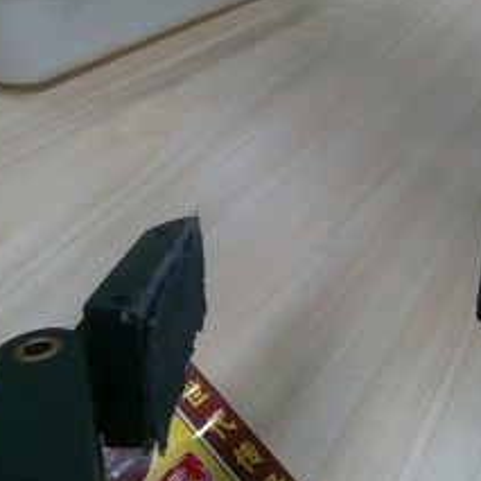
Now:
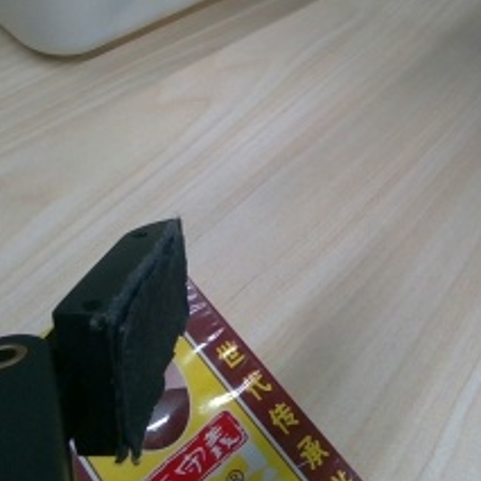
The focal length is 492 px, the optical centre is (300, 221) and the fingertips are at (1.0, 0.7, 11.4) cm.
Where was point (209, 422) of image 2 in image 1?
[172, 465]
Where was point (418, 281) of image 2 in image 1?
[379, 310]
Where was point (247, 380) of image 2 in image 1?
[210, 419]
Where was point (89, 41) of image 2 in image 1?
[46, 70]
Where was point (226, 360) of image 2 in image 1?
[190, 399]
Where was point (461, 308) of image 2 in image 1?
[420, 336]
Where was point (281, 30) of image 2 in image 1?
[241, 62]
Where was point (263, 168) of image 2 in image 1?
[224, 201]
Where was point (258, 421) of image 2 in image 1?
[222, 461]
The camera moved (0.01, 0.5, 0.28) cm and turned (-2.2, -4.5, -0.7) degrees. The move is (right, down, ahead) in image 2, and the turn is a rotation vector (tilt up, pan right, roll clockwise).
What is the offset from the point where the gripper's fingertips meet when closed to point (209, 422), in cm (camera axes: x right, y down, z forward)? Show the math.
Same point in image 1: (172, 465)
Lens distortion: small
Corrected for the turn = (172, 465) rotated by (2.2, 4.5, 0.7) degrees = (212, 437)
Shift in y = 437 - 422 = 15 px
Pixels from centre = 437 - 221 = 216 px
Depth = (focal length * move down - pixels from centre * move ahead) / shift = (492 * 0.5 - 216 * 0.28) / 15 = (246 - 60.48) / 15 = 185.52 / 15 = 12.4 cm
Right of the camera = (x - centre x) * depth / focal length = (209 - 300) * 12.4 / 492 = -2.3 cm
Down from the camera = (y - centre y) * depth / focal length = (422 - 221) * 12.4 / 492 = 5.1 cm
Offset = (right, down, depth) - fingertips = (-2.3, 5.1, 12.4) - (1.0, 0.7, 11.4) = (-3.3, 4.4, 1.0) cm
Between the fingers? no
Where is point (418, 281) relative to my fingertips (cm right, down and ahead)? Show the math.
Same point in image 1: (379, 310)
Lens distortion: small
Corrected for the turn = (379, 310) rotated by (2.2, 4.5, 0.7) degrees = (418, 293)
Shift in y = 293 - 281 = 12 px
Pixels from centre = 293 - 221 = 72 px
Depth = (focal length * move down - pixels from centre * move ahead) / shift = (492 * 0.5 - 72 * 0.28) / 12 = (246 - 20.16) / 12 = 225.84 / 12 = 18.8 cm
Right of the camera = (x - centre x) * depth / focal length = (418 - 300) * 18.8 / 492 = 4.5 cm
Down from the camera = (y - centre y) * depth / focal length = (281 - 221) * 18.8 / 492 = 2.3 cm
Offset = (right, down, depth) - fingertips = (4.5, 2.3, 18.8) - (1.0, 0.7, 11.4) = (3.5, 1.6, 7.4) cm
Between the fingers? no
